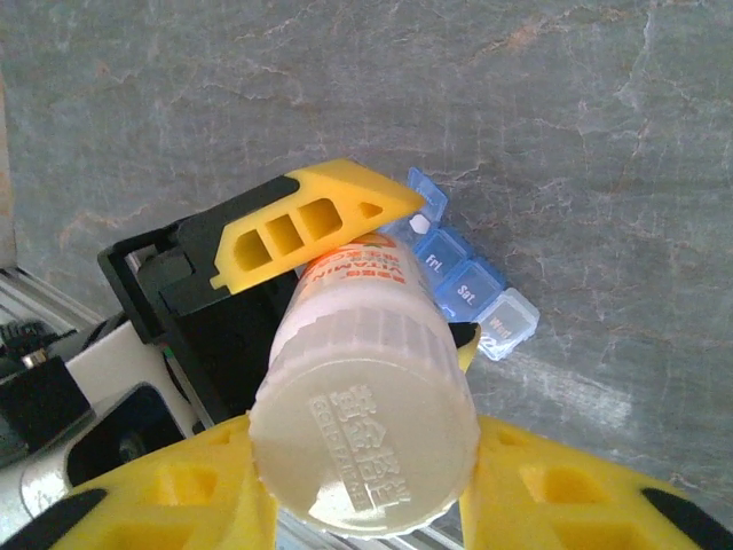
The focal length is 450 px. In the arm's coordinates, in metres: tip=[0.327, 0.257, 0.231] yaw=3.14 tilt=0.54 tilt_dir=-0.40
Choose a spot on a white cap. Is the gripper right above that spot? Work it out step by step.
White cap: at (364, 426)
Going straight down, the gripper lands at: (372, 439)
Gap right in the image ≈ 0.006 m
Gap up in the image ≈ 0.013 m
Image right, in the arm's axes = (cos(yaw), sin(yaw)) = (cos(3.14), sin(3.14)) = (-1.000, 0.002)
Image up, in the arm's axes = (-sin(yaw), cos(yaw)) = (-0.002, -1.000)
Move = gap right × image right + gap up × image up = 0.006 × (-1.000, 0.002) + 0.013 × (-0.002, -1.000) = (-0.006, -0.013) m
Goal = tip + move = (0.327, 0.257) + (-0.006, -0.013) = (0.321, 0.244) m
Distance to move = √((-0.006)² + (-0.013)²) = 0.014 m
Lined up (within 0.02 m)? 0.014 < 0.02, so yes
